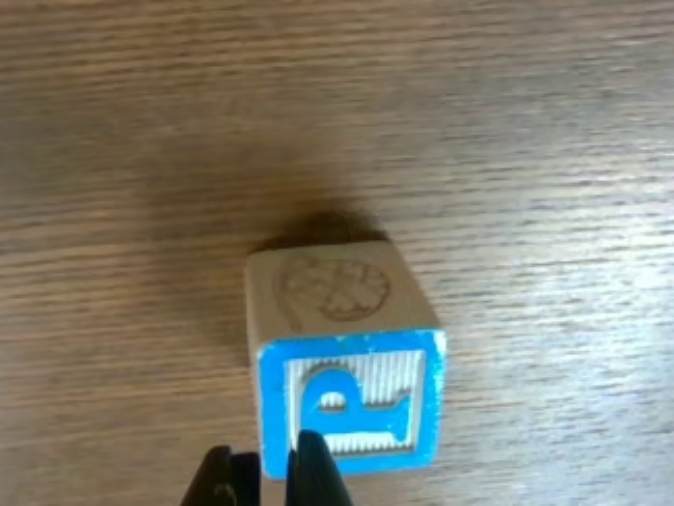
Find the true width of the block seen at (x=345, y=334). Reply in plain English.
In reality, the block seen at (x=345, y=334) is 3.1 cm wide.
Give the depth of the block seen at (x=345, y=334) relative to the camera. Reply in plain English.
The depth of the block seen at (x=345, y=334) is 10.5 cm.
